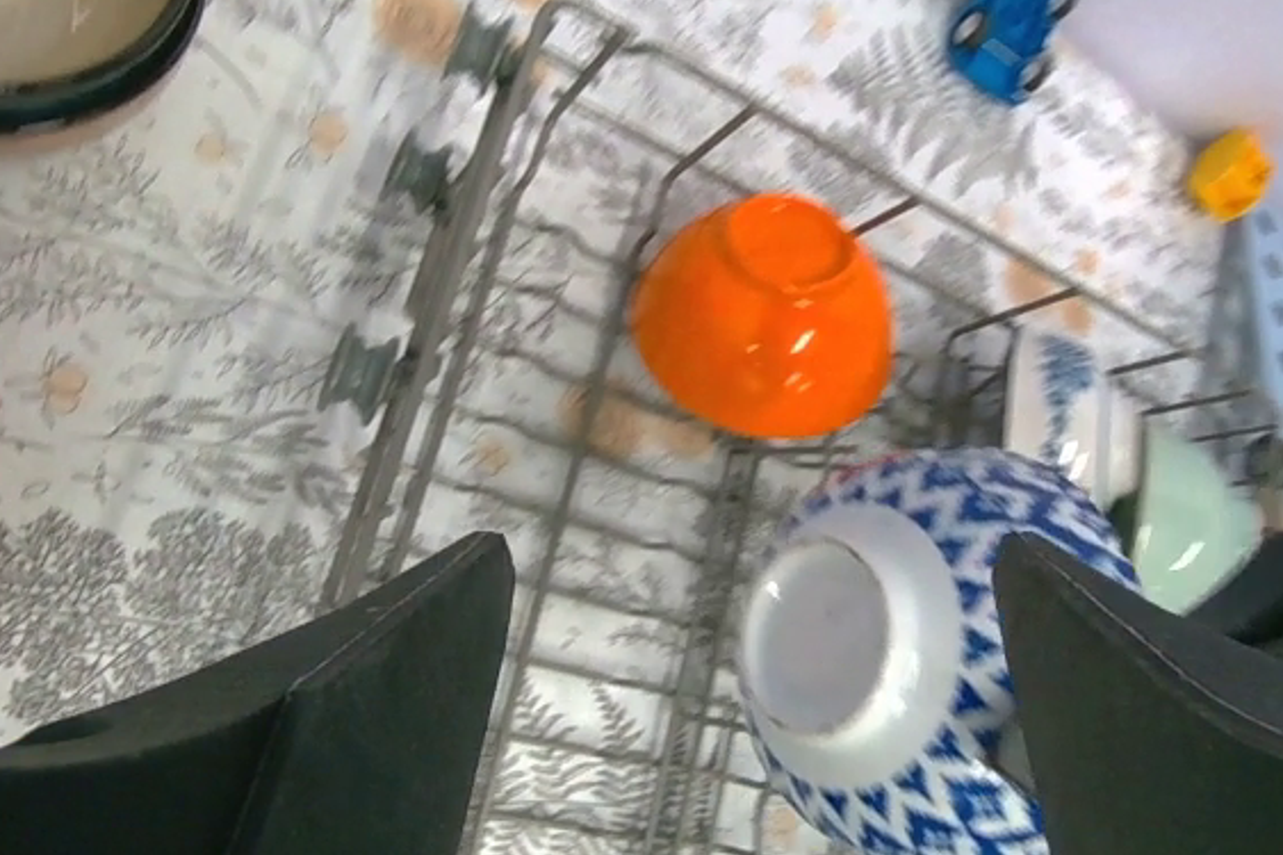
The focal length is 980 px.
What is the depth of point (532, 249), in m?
0.420
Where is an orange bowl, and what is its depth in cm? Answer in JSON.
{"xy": [757, 295], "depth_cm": 38.2}
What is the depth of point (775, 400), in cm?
39.1
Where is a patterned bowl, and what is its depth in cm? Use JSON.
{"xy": [878, 703], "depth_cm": 21.8}
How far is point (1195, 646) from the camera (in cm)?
9.6
